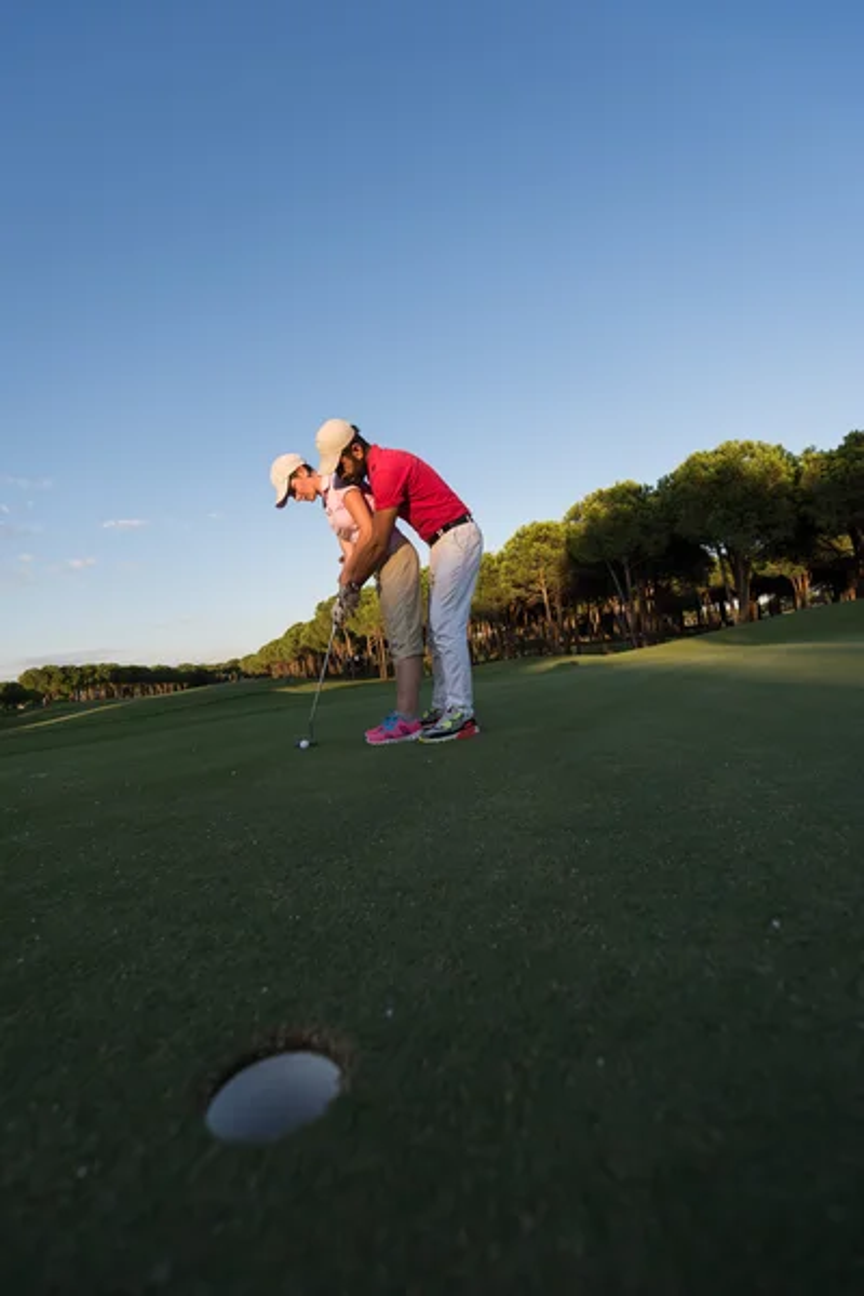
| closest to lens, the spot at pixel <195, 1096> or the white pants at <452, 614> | spot at pixel <195, 1096> |
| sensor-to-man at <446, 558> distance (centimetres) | 415 |
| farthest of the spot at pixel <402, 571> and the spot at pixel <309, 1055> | spot at pixel <402, 571> |
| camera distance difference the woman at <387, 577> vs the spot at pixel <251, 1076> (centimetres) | 292 |
